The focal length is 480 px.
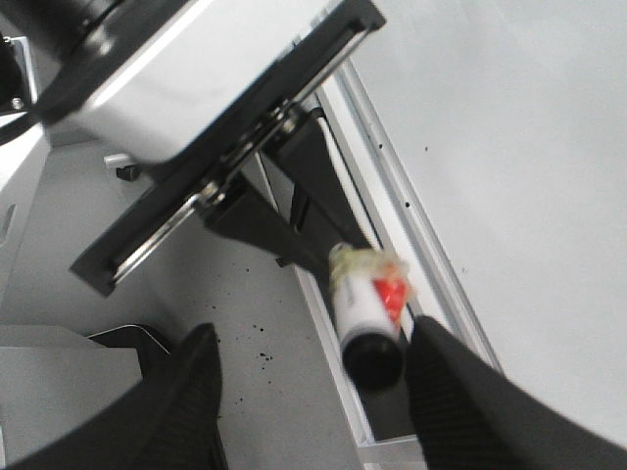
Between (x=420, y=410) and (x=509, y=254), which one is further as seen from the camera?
(x=509, y=254)

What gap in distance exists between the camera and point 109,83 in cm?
9.7

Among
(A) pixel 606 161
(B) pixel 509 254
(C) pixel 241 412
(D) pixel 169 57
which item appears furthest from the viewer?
(C) pixel 241 412

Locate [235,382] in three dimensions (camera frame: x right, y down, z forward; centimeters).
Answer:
(-18.4, 35.5, 108.4)

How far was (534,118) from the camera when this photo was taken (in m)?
0.208

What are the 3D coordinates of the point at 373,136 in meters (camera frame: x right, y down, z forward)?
(0.040, -0.063, 0.344)

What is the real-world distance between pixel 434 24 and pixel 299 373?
970 mm

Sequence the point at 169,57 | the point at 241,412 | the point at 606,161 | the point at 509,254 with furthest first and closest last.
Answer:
the point at 241,412, the point at 509,254, the point at 606,161, the point at 169,57

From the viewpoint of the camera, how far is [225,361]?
1.101m

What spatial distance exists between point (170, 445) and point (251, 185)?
12.6cm

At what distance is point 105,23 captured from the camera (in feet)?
0.404

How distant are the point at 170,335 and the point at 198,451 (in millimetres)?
1087

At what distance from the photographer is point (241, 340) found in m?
1.128

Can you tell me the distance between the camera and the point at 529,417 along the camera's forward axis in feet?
0.235

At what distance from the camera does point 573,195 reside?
198 mm

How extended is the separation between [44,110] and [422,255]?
27.2 centimetres

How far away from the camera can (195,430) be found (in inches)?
3.53

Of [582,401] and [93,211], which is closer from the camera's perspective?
[582,401]

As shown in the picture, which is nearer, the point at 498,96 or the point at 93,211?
the point at 498,96

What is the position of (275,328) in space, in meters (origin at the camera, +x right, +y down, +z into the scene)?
(-0.100, 0.249, 1.150)

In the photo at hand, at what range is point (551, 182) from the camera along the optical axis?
208 mm

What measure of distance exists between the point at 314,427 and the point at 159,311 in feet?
1.459

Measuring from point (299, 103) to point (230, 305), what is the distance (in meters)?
1.029
